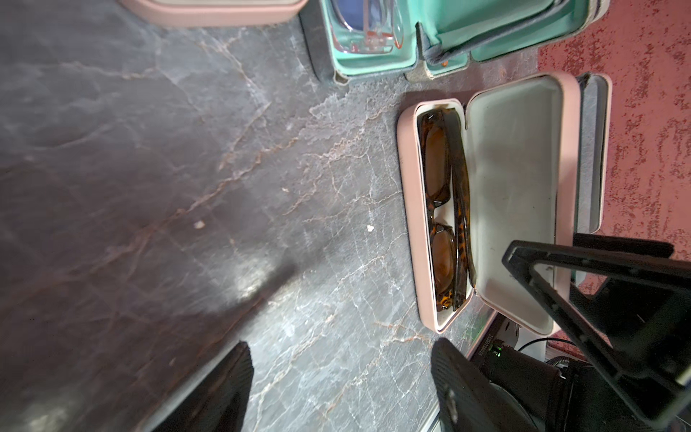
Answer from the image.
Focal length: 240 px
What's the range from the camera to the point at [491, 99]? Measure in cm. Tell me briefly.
Approximately 17.3 cm.
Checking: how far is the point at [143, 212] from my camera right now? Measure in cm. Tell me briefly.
About 8.3 cm from the camera.
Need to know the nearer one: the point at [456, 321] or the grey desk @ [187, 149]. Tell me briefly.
The grey desk @ [187, 149], by the look of it.
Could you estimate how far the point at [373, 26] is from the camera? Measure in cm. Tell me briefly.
Roughly 12.1 cm.
